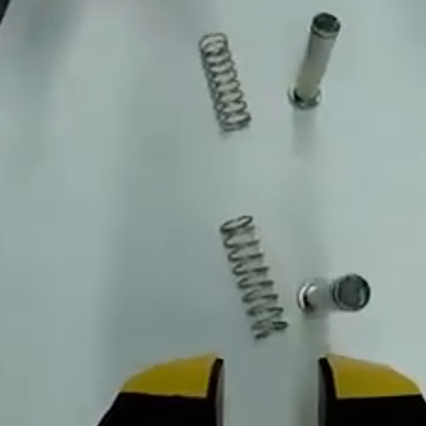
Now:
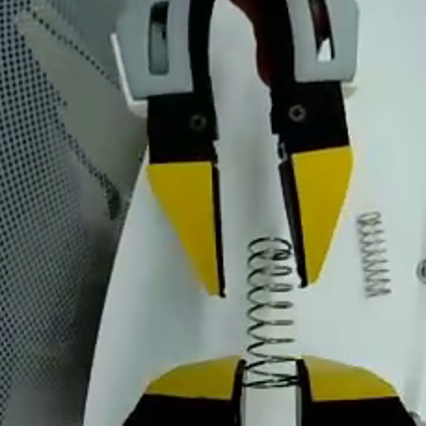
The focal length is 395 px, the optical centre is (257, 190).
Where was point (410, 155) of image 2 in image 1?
out of view
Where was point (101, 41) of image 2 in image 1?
out of view
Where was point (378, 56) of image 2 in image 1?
out of view
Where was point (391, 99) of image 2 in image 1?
out of view
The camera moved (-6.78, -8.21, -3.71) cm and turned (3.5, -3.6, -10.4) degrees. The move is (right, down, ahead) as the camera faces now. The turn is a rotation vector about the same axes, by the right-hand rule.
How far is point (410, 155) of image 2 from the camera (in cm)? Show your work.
Match in image 1: out of view, so can't triangulate
Depth by eye ≈ 26.5 cm
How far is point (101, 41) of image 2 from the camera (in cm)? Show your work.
Match in image 1: out of view, so can't triangulate
Depth by eye ≈ 23.3 cm
